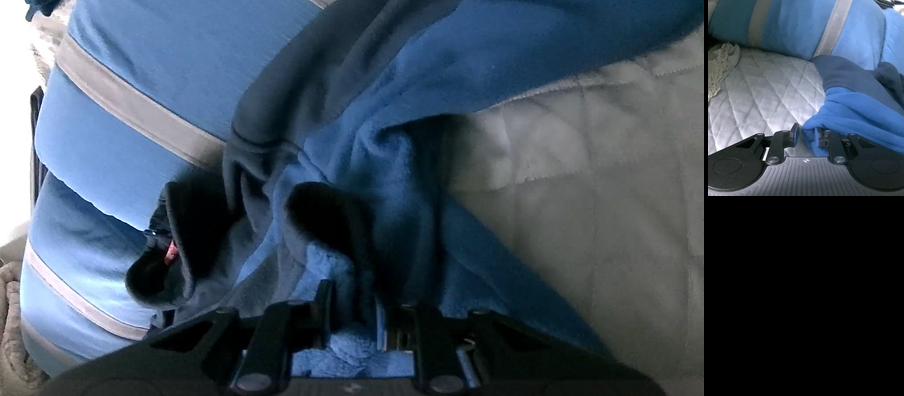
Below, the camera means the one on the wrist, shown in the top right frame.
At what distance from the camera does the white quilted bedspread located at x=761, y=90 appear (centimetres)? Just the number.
21.0

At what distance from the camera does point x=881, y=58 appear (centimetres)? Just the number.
32.8

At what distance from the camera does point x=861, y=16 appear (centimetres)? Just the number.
24.8

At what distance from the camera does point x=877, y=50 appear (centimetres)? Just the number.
30.7

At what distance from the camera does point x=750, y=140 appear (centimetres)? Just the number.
8.1

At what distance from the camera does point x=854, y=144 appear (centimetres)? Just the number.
7.4

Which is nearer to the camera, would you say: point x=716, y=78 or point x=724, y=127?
point x=724, y=127

